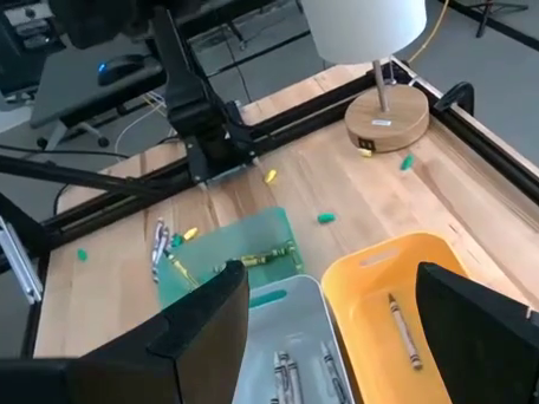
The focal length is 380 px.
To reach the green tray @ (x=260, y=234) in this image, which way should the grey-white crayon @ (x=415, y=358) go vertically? up
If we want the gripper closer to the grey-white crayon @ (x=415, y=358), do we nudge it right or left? right
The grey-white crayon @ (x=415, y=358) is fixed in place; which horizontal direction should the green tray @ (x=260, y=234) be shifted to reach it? right
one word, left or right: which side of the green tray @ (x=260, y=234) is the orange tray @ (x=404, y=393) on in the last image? right
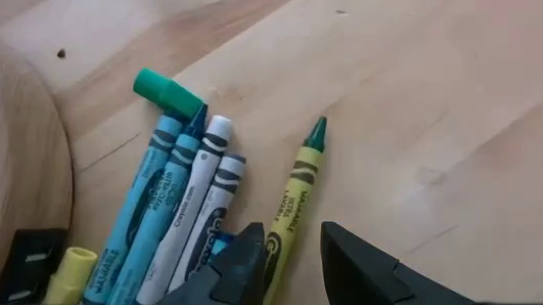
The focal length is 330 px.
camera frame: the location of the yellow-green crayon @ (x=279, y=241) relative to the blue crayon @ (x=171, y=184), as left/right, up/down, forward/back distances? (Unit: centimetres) 3.6 right; 1.8 down; 0.2 back
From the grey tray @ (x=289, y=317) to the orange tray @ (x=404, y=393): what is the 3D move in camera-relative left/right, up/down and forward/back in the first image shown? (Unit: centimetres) 12.1 right; 5.9 down; 7.5 back
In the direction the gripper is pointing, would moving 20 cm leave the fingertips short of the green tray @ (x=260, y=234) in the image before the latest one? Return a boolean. True
